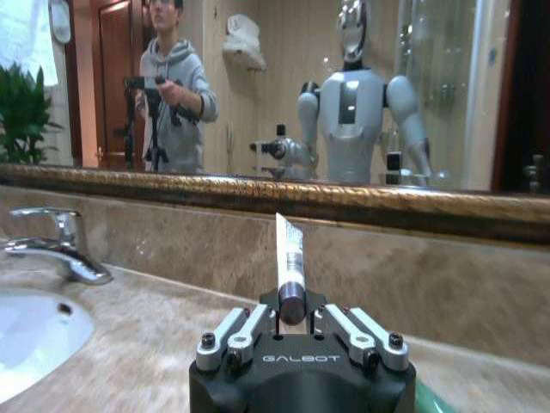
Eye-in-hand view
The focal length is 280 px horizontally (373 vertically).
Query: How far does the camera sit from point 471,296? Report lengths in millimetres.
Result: 400 millimetres.
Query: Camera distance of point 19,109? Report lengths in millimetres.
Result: 1013 millimetres.
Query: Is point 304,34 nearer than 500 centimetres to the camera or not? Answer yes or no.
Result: Yes.
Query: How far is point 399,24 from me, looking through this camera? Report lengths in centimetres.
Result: 208.7 centimetres.
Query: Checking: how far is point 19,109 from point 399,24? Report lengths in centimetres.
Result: 227.7 centimetres.
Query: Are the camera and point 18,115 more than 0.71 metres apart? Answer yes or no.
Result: Yes.
